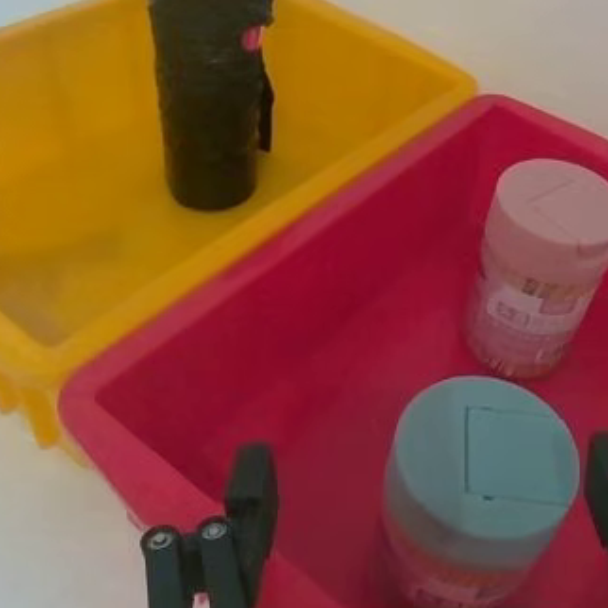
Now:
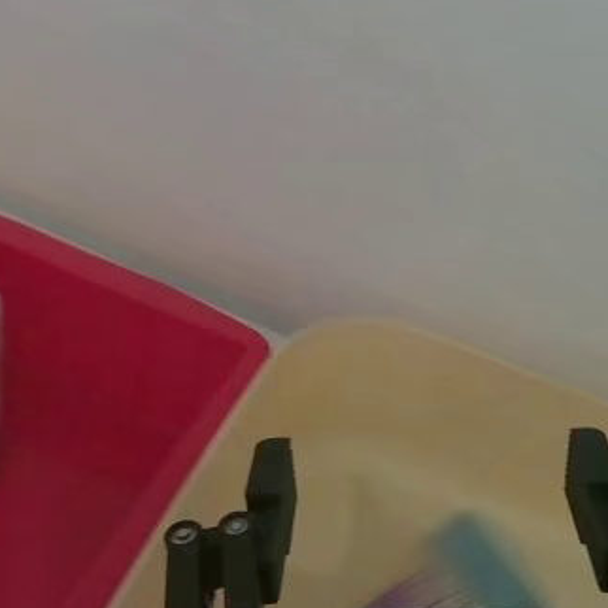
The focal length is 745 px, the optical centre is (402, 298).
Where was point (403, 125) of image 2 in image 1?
out of view
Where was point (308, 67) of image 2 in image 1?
out of view
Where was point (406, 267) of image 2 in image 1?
out of view
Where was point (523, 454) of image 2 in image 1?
out of view
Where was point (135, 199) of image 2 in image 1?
out of view
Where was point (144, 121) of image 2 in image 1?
out of view
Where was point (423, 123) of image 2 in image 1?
out of view
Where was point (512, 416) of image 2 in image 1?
out of view
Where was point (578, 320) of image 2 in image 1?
out of view
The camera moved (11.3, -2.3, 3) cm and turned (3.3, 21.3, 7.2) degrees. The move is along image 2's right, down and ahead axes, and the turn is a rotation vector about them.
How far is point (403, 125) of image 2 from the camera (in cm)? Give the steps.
In image 1: out of view, so can't triangulate
Depth by eye ≈ 33.2 cm
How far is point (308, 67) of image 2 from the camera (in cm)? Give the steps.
In image 1: out of view, so can't triangulate
Depth by eye ≈ 32.8 cm
